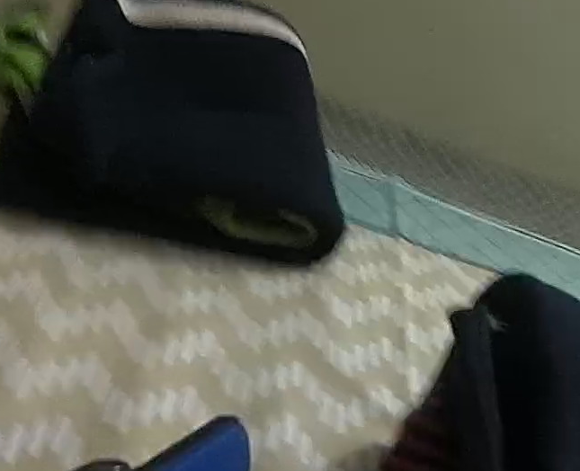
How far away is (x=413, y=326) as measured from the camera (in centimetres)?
32.5

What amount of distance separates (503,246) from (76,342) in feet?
0.953

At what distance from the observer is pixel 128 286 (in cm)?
28.3

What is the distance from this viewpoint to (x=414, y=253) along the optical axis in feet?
1.264

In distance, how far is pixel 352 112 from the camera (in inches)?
20.58

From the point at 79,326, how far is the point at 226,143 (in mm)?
112

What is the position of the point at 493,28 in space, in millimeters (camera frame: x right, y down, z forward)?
(150, -161, 479)

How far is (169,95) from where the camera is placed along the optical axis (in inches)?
12.80

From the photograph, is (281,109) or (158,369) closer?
(158,369)

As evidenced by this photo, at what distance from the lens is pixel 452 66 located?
0.498 metres

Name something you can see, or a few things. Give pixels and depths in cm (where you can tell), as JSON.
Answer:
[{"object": "beige zigzag blanket", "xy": [90, 297], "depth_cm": 27.0}, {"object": "dark navy garment", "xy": [566, 441]}]

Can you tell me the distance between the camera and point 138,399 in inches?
9.22

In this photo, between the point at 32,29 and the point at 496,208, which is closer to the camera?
the point at 32,29

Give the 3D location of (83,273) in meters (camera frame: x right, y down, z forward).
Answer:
(-0.091, 0.016, 0.281)

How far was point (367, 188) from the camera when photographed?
437 mm

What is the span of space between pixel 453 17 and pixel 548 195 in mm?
169

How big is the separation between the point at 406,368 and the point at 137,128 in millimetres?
166

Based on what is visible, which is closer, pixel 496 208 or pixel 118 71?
pixel 118 71
